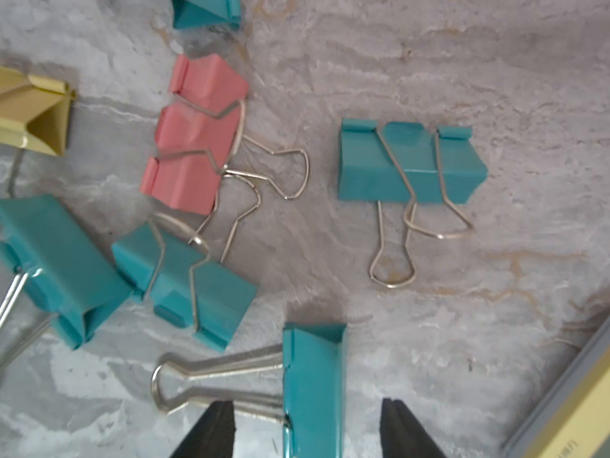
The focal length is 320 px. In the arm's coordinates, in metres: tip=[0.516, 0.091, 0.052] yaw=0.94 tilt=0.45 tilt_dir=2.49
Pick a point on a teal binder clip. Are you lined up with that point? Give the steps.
Teal binder clip: pixel (310, 356)
Going straight down, the gripper lands at: (311, 381)
Offset right in the picture ≈ 0.000 m
Offset up in the picture ≈ 0.009 m
Picture right, in the arm's axes = (cos(yaw), sin(yaw)) = (cos(0.94), sin(0.94)) = (0.590, 0.808)
Picture up, in the arm's axes = (-sin(yaw), cos(yaw)) = (-0.808, 0.590)
Move = offset right × picture right + offset up × picture up = 0.000 × (0.590, 0.808) + 0.009 × (-0.808, 0.590) = (-0.007, 0.005) m
Target = tip + move = (0.516, 0.091) + (-0.007, 0.005) = (0.509, 0.096) m
Length of the move = √((-0.007)² + 0.005²) = 0.009 m
Lined up (within 0.02 m)? 0.009 < 0.02, so yes
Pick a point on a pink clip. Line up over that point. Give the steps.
Pink clip: pixel (182, 182)
Going straight down, the gripper lands at: (311, 381)
Offset right in the picture ≈ -0.046 m
Offset up in the picture ≈ 0.068 m
Picture right, in the arm's axes = (cos(yaw), sin(yaw)) = (cos(0.94), sin(0.94)) = (0.590, 0.808)
Picture up, in the arm's axes = (-sin(yaw), cos(yaw)) = (-0.808, 0.590)
Move = offset right × picture right + offset up × picture up = -0.046 × (0.590, 0.808) + 0.068 × (-0.808, 0.590) = (-0.082, 0.003) m
Target = tip + move = (0.516, 0.091) + (-0.082, 0.003) = (0.434, 0.094) m
Length of the move = √((-0.082)² + 0.003²) = 0.082 m
Lined up to begin with (within 0.02 m)? 0.082 ≥ 0.02, so no
